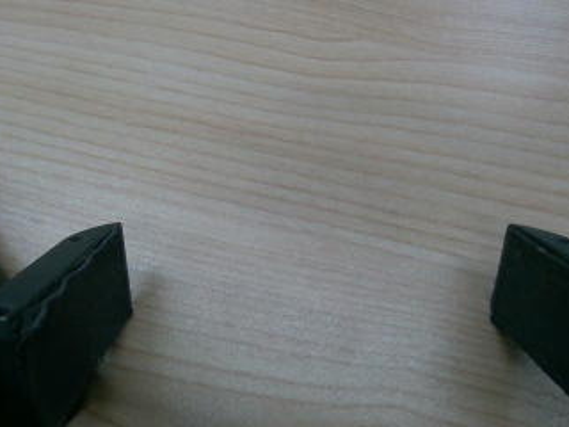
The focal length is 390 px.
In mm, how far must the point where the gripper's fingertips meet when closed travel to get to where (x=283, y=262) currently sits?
14

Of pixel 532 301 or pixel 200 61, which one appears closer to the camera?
pixel 532 301

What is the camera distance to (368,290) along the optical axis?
9.9cm

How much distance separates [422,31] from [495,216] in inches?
3.02

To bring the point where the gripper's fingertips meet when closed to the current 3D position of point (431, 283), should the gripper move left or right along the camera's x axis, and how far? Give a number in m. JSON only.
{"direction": "right", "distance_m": 0.032}

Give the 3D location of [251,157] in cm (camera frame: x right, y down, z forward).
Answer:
(-1.0, -1.7, 11.7)

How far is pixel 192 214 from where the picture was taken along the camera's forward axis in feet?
0.354

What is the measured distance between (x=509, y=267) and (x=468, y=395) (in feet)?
0.104

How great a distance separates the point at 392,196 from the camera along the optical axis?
0.111m

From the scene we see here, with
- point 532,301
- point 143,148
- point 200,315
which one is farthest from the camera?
point 143,148

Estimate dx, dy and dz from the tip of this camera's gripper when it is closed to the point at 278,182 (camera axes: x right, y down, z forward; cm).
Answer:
(-0.8, -1.5, 0.0)

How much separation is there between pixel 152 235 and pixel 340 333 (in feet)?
0.183

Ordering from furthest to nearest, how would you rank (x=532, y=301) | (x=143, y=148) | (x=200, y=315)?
(x=143, y=148)
(x=200, y=315)
(x=532, y=301)

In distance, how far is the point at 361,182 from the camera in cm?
11.3

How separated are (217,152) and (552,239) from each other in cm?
8.7

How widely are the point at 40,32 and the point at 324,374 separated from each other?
0.155 m

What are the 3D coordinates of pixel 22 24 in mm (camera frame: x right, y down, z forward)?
(-100, -72, 143)

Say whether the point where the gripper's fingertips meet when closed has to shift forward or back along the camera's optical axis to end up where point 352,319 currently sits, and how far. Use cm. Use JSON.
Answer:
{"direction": "back", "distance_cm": 1.7}

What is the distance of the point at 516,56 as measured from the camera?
0.138m

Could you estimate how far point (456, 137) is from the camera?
0.121 meters

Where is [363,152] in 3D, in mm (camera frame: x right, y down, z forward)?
(24, -19, 118)

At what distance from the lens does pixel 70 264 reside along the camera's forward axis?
6.5cm

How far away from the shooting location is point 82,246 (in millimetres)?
71

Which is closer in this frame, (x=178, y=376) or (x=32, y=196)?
(x=178, y=376)

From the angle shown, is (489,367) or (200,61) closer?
(489,367)

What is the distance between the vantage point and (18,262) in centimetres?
9.6

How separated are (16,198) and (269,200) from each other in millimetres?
73
